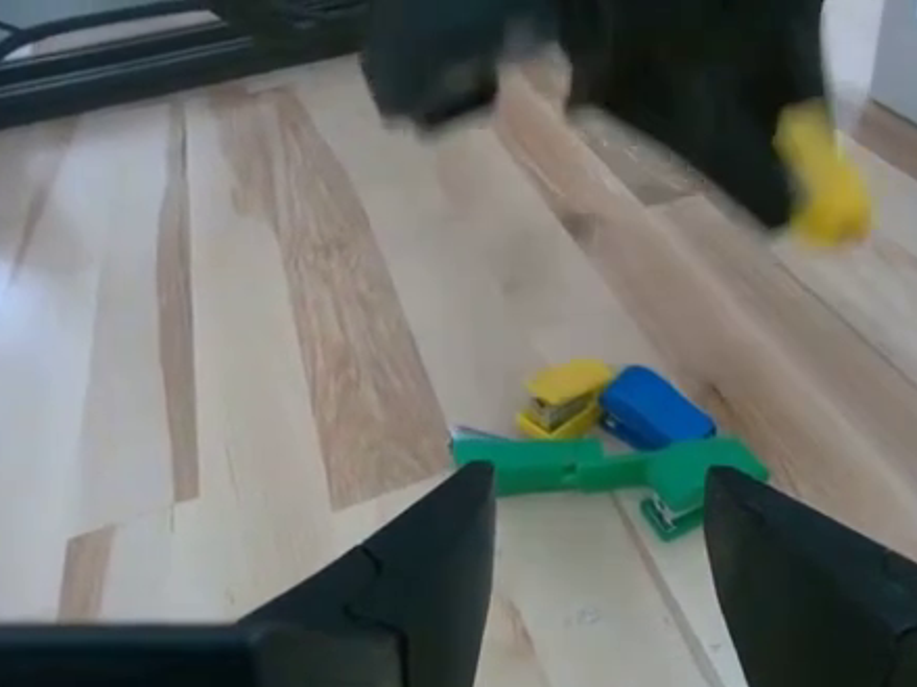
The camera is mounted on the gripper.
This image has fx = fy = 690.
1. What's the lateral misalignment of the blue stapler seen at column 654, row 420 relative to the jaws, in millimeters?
right: 27 mm
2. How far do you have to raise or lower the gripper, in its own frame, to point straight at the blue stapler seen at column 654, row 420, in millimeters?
down: 37 mm
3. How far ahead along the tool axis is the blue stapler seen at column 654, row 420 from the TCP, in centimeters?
10.8 cm
